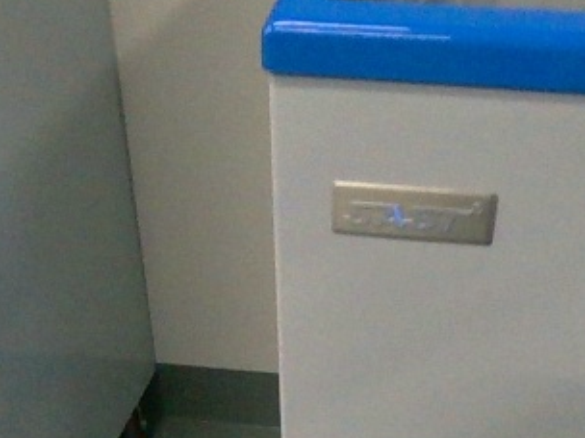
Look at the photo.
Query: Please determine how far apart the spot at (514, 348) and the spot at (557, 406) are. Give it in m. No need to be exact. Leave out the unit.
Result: 0.04
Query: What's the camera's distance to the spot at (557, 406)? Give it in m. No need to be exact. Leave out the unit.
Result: 0.35
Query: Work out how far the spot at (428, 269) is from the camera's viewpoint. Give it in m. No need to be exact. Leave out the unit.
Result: 0.34
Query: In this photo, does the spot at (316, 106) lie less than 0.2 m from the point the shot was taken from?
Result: no
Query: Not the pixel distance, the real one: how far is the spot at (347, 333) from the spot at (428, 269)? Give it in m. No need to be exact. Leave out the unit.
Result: 0.05
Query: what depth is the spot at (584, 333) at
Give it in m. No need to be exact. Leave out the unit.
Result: 0.34
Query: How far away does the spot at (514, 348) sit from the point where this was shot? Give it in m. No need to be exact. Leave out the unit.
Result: 0.35
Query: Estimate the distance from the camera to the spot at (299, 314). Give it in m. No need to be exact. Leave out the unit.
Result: 0.36
